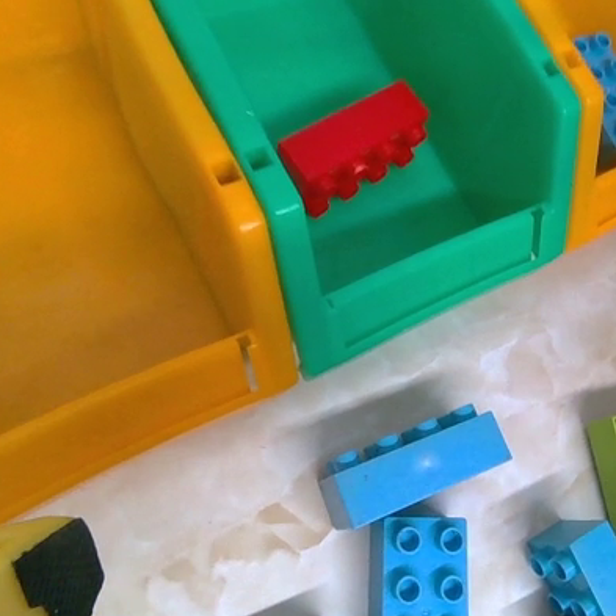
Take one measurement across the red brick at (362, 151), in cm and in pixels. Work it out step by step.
Actual size ≈ 3.2 cm
Opposite edges: (342, 110), (377, 180)
Apparent size = √((377 − 342)² + (180 − 110)²) = 78 px
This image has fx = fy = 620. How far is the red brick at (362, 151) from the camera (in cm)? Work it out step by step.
Depth = focal length × actual size ÷ apparent size = 620 × 3.2 ÷ 78 = 25.4 cm
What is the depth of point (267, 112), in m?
0.27
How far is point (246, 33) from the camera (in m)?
0.28
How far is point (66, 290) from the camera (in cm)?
22.4
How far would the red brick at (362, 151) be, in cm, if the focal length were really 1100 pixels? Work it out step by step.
Depth = focal length × actual size ÷ apparent size = 1100 × 3.2 ÷ 78 = 45.1 cm
